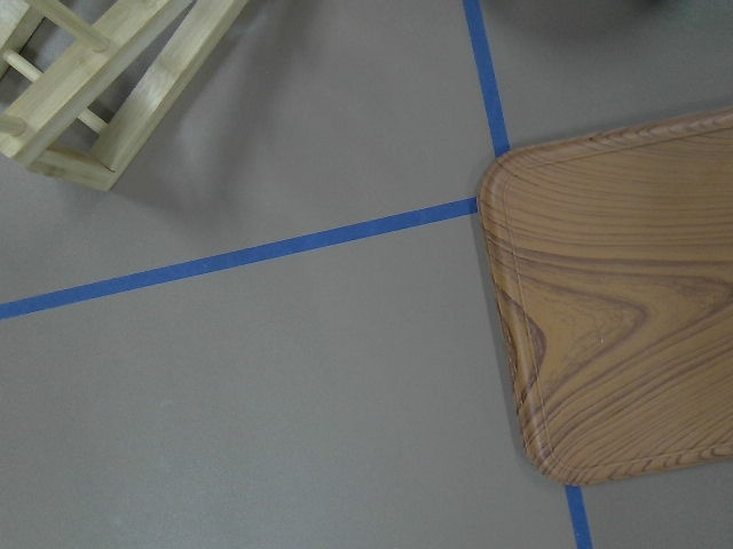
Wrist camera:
In the real scene, point 179,524 and point 672,464 are separated by 12.6 inches, point to point.
Measured in 3D, the distance from point 345,174 to point 559,388 is 7.5 inches.
Measured in 3D, the distance from point 45,191 to point 534,318 is 12.9 inches.
Point 559,388 lies at roughly 13.0 inches from the camera.
The camera's distance to point 370,493 comes out to 13.8 inches.
The depth of point 534,318 is 12.9 inches.
